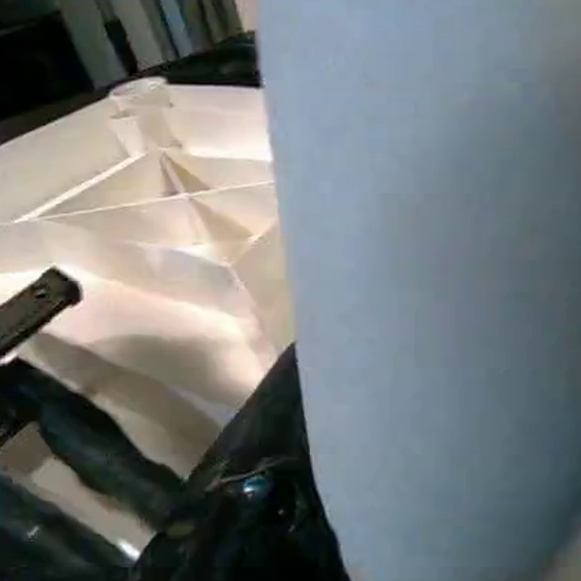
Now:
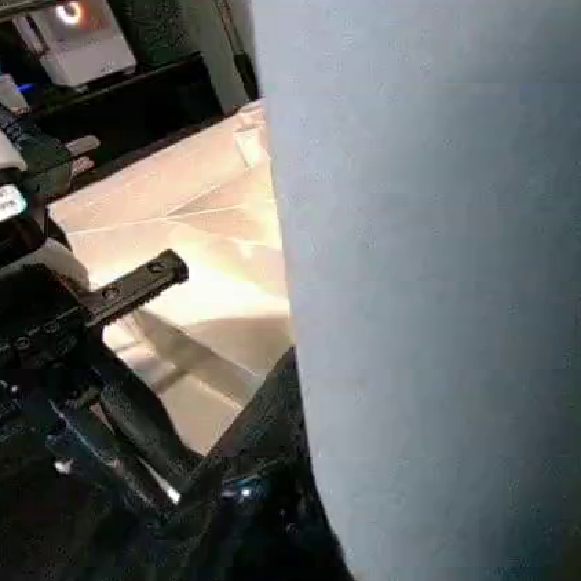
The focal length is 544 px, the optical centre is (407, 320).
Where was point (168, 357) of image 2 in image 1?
[72, 377]
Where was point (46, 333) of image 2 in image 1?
out of view
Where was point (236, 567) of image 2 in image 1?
on the gripper
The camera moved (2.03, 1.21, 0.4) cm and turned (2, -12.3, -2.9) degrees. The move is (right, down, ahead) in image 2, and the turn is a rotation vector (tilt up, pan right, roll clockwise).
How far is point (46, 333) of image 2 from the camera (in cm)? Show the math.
In image 1: out of view, so can't triangulate
Depth ≈ 18.8 cm
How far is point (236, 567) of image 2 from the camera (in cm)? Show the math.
In image 1: it moves with the camera, so can't triangulate
Depth ≈ 6.1 cm
